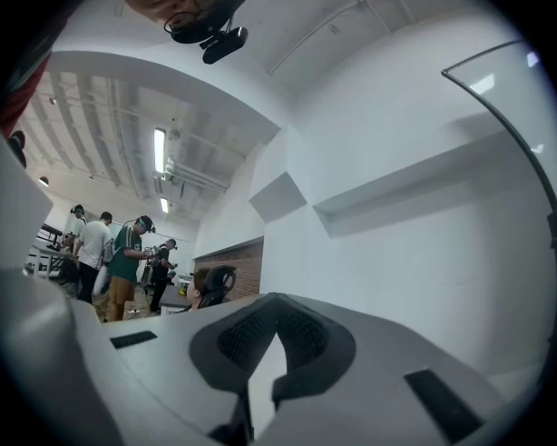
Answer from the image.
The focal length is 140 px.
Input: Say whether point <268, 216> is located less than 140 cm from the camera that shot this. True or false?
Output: true
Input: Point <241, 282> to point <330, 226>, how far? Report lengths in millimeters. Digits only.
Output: 1183
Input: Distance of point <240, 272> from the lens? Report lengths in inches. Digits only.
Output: 59.4
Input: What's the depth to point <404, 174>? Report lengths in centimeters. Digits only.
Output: 41.4
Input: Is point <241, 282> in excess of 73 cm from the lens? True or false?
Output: true
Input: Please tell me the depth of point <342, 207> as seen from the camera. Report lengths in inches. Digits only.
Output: 27.6
